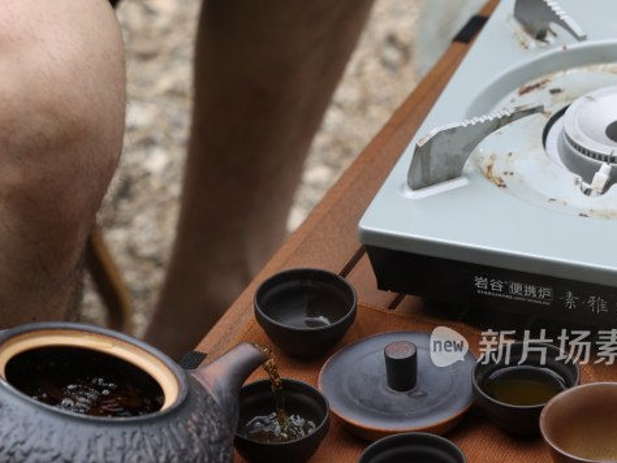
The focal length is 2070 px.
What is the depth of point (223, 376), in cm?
111.8
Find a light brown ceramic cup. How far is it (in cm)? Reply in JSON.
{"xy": [607, 442], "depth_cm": 115.1}
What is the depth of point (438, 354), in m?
1.25
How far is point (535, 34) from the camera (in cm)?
140.3
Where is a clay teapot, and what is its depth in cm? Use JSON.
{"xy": [56, 449], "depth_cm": 102.4}
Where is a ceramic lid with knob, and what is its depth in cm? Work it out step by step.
Position in the image: (397, 385)
Endpoints: (318, 384), (471, 386)
Apparent span = √((471 - 318)² + (386 - 384)²) = 153 px
Real span ≈ 9.0 cm
Distance from the camera = focal length × real span / apparent span = 2070 × 9.0 / 153 = 121.8 cm
